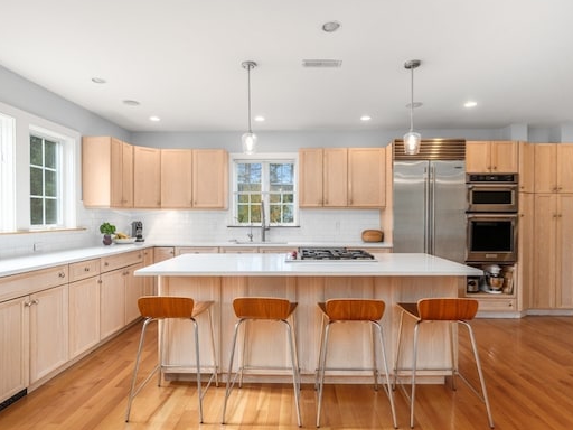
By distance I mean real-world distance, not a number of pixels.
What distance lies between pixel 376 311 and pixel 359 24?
190 centimetres

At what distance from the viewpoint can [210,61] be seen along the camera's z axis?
2.96 metres

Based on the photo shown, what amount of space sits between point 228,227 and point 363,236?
201 cm

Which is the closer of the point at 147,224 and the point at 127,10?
the point at 127,10

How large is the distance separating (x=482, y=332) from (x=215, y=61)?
4.01 m

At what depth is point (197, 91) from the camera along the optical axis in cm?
368

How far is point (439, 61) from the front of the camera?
298 cm

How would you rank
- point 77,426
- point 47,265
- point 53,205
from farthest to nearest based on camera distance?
point 53,205 → point 47,265 → point 77,426

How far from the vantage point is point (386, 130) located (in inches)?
210

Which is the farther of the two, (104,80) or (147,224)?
(147,224)

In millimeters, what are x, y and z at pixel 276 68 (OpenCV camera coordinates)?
(-84, -1274, 3112)

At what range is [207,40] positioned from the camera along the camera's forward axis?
104 inches

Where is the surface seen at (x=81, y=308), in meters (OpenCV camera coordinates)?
(-1.82, 0.83, 3.08)

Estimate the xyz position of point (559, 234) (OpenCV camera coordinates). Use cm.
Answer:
(362, 26, 476)

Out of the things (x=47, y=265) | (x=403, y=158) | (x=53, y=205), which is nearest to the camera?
(x=47, y=265)

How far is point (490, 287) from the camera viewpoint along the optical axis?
4712mm

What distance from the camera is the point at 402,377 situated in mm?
2691

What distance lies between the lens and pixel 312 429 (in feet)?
7.03

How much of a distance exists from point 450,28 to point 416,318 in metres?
1.98

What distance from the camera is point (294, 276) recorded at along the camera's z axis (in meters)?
2.52

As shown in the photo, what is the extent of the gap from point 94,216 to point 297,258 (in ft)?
9.81

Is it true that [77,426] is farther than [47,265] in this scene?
No

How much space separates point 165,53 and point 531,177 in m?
4.69
